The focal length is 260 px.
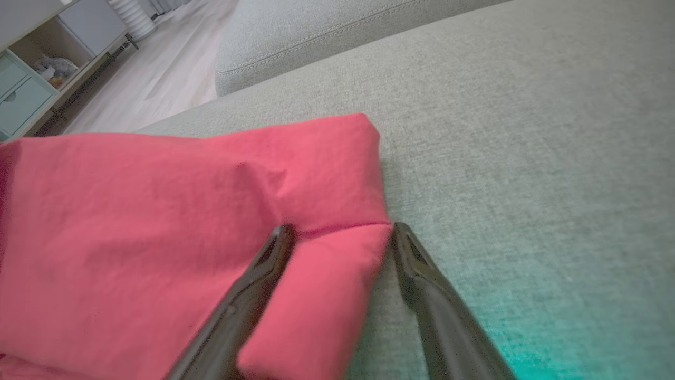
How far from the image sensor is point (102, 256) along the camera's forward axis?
8.7 centimetres

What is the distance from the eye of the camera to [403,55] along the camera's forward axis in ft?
0.59

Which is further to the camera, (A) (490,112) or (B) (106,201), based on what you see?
(A) (490,112)

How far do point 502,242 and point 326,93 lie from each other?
14.3 cm

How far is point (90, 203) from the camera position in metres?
0.10

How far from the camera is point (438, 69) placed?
15.4 centimetres

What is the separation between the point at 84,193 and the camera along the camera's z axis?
0.10m

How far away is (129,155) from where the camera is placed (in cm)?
10.4

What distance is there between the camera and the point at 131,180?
99 millimetres

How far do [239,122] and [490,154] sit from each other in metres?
0.17

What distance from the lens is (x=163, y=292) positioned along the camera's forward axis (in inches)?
3.34

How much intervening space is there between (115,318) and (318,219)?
2.88 inches

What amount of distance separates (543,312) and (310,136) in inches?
3.82

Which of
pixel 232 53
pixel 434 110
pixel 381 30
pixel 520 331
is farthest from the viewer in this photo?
pixel 232 53

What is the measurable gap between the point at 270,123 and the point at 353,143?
0.09 m

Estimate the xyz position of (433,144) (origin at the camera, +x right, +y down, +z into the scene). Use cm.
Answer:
(4.3, -3.0, 11.6)

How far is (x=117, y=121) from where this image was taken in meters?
1.39

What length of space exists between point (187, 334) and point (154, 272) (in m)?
0.03

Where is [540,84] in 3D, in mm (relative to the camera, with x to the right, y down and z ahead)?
(97, -60, 120)

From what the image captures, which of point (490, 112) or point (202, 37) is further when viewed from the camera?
point (202, 37)

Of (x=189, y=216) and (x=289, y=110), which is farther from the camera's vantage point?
(x=289, y=110)

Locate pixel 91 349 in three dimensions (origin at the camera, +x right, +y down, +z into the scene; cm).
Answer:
(-7.8, 4.4, 7.8)

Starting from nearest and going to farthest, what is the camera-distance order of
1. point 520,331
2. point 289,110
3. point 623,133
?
1. point 520,331
2. point 623,133
3. point 289,110
